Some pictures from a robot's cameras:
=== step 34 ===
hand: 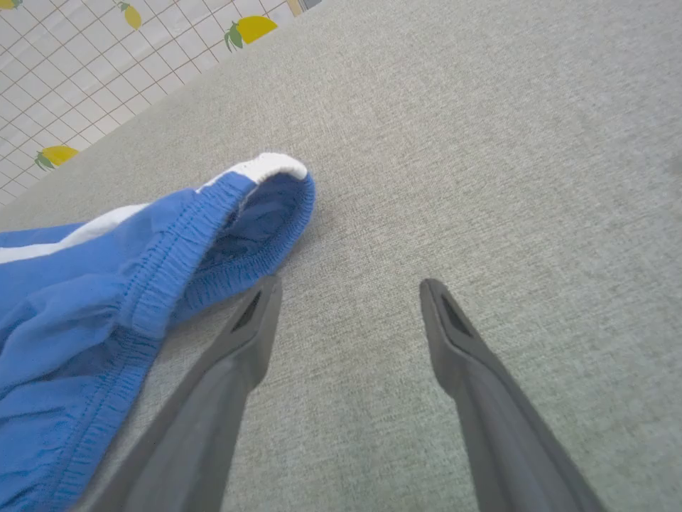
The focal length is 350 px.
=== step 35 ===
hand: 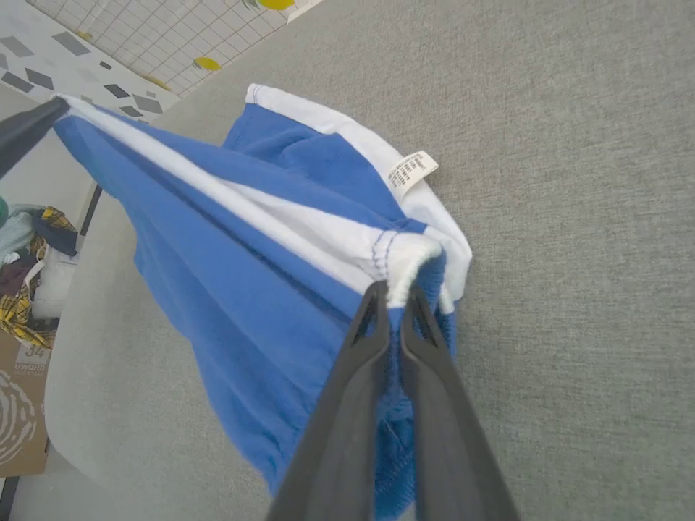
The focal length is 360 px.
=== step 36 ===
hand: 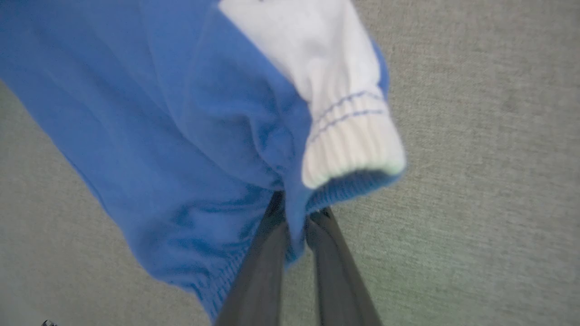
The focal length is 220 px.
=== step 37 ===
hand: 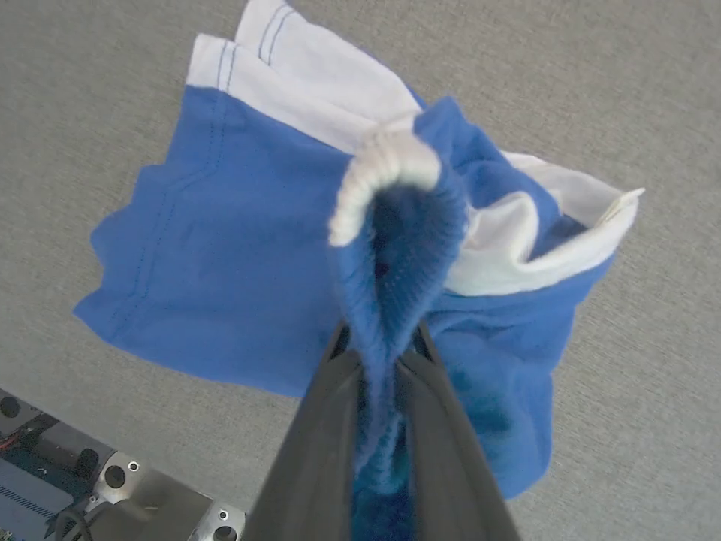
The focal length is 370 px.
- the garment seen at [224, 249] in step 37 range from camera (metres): 0.169
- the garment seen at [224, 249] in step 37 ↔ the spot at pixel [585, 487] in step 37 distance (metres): 0.224
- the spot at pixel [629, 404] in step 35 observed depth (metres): 0.112
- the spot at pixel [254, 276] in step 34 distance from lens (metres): 0.162
